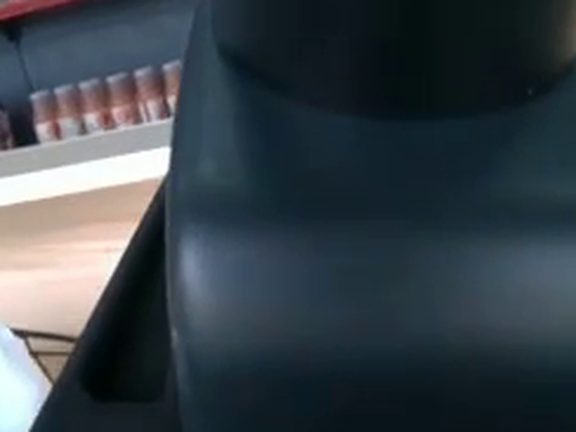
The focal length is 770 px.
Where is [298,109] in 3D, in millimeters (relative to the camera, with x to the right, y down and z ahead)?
(1, -9, 65)

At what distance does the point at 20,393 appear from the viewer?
0.429 metres

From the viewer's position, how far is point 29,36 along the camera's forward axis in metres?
2.341

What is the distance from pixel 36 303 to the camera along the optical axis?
2.161 ft

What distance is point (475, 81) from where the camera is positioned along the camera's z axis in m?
0.062

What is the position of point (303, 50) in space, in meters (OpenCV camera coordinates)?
(0.001, -0.013, 0.063)

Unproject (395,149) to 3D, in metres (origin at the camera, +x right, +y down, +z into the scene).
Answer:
(0.009, -0.005, 0.062)

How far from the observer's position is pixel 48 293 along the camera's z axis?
654 millimetres

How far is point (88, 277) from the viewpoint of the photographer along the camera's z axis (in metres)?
0.633

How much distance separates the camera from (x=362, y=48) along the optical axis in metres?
0.061

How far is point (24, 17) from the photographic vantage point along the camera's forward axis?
2.318 metres

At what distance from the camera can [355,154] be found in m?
0.062
